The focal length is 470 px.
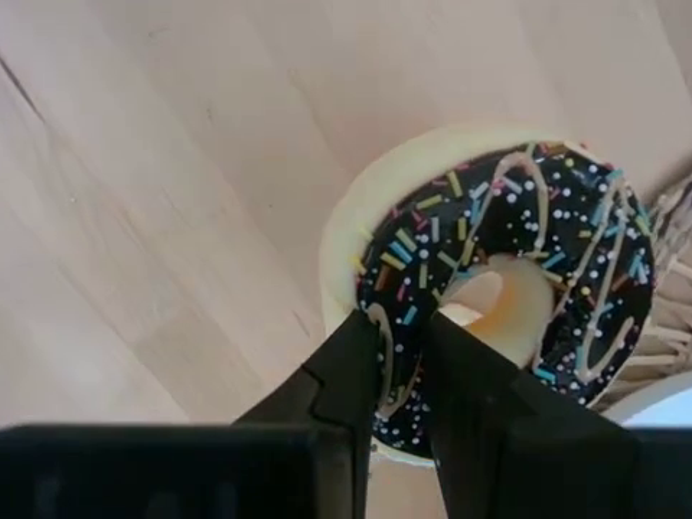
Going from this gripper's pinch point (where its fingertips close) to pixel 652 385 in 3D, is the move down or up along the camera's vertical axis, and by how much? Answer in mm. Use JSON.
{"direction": "down", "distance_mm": 42}

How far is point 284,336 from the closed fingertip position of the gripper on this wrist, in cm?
13.4

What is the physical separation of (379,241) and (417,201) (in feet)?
0.035

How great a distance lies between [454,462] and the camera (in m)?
0.078

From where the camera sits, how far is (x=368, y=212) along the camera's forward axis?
0.096 m

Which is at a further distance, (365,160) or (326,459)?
(365,160)

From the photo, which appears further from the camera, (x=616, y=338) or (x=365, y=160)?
(x=365, y=160)

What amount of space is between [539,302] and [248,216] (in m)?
0.144

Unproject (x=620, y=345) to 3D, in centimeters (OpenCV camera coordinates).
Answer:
(6.5, 2.0, 10.8)

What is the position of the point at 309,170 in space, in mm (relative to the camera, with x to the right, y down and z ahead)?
(-16, -39, 207)

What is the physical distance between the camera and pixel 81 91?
0.654 ft

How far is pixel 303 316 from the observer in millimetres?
230

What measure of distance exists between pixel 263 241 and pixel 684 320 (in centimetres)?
20.6

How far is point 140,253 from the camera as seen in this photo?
0.222m

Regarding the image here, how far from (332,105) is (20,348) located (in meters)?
0.200

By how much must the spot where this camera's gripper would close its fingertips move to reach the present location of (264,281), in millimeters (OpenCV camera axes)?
(-52, -7, 116)

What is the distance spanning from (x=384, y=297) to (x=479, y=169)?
32mm

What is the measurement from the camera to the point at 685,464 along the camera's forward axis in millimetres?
34

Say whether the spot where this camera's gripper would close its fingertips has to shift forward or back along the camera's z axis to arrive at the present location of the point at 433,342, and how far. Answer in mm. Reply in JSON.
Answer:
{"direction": "back", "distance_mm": 21}

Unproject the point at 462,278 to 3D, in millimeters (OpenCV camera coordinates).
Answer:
(24, 4, 97)

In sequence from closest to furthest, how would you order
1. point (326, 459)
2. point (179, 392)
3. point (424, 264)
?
point (326, 459)
point (424, 264)
point (179, 392)

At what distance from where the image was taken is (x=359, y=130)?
20.1 cm

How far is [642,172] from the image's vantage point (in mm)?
202

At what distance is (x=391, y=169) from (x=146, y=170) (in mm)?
150

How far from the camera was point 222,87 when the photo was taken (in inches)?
7.75

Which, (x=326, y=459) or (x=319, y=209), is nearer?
(x=326, y=459)

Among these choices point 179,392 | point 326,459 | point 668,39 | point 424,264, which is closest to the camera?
point 326,459
